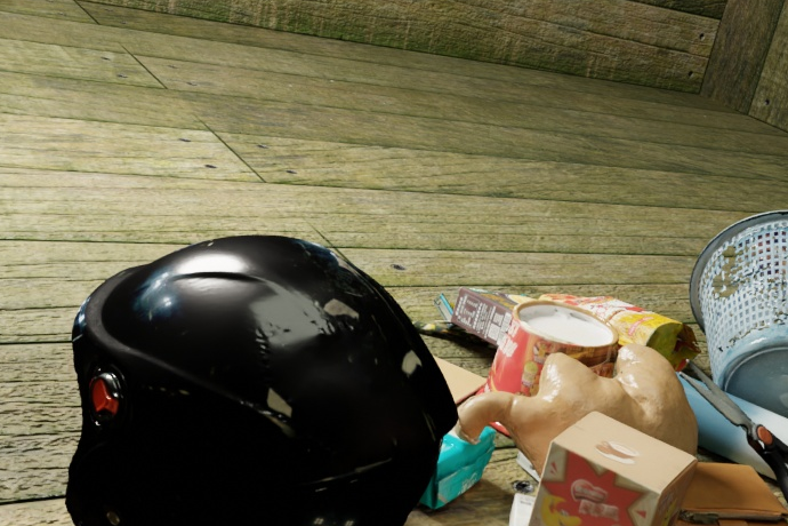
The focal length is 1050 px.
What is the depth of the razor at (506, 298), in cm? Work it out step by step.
Edges: (433, 299), (526, 298)
Actual size across the line of sight ≈ 11.1 cm
Size in the image = √((526 - 433)² + (299 - 298)²) = 93 px
Depth = focal length · actual size / size in the image = 1050 · 11.1 / 93 = 125.3 cm
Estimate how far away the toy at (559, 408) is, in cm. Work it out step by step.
Edges: (456, 428), (688, 401)
Actual size across the line of sight ≈ 20.2 cm
Size in the image = √((688 - 456)² + (428 - 401)²) = 234 px
Depth = focal length · actual size / size in the image = 1050 · 20.2 / 234 = 90.6 cm
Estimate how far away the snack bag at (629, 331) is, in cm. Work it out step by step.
Edges: (544, 293), (686, 364)
Actual size across the line of sight ≈ 19.5 cm
Size in the image = √((686 - 544)² + (364 - 293)²) = 159 px
Depth = focal length · actual size / size in the image = 1050 · 19.5 / 159 = 128.8 cm
